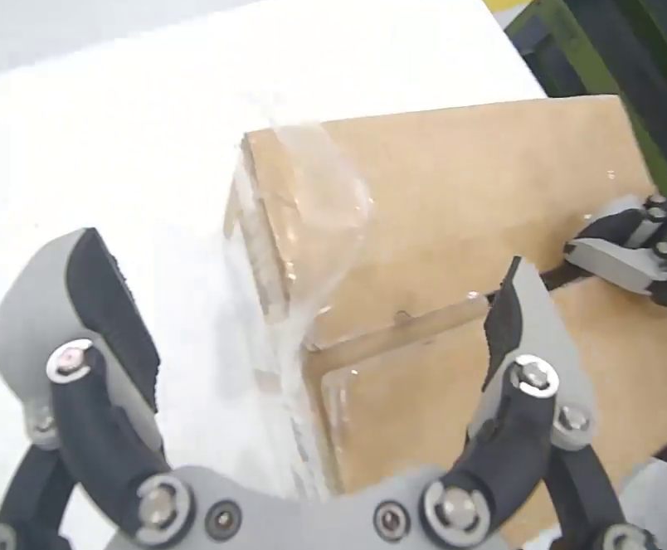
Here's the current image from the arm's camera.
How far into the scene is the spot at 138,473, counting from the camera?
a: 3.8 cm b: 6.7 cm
b: 6.7 cm
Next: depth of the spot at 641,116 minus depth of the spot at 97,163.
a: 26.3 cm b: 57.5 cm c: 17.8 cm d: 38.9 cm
b: 57.5 cm
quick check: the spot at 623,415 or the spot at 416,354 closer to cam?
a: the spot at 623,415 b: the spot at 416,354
b: the spot at 416,354
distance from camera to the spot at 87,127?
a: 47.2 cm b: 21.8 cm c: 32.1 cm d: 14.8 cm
c: 32.1 cm
